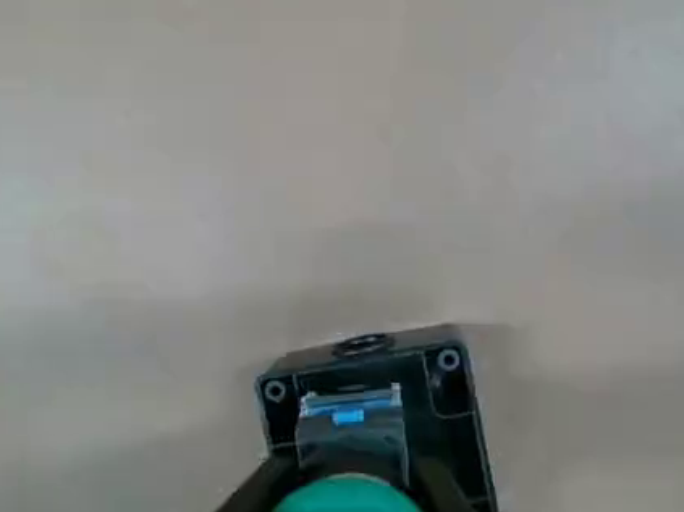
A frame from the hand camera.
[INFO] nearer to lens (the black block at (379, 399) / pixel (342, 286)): the black block at (379, 399)
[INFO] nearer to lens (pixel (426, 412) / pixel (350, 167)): pixel (426, 412)
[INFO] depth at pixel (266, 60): 23.3 cm
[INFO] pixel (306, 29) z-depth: 23.0 cm
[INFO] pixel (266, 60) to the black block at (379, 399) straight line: 13.0 cm
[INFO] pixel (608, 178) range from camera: 21.7 cm
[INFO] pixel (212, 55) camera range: 23.6 cm
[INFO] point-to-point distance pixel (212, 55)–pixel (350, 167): 6.6 cm
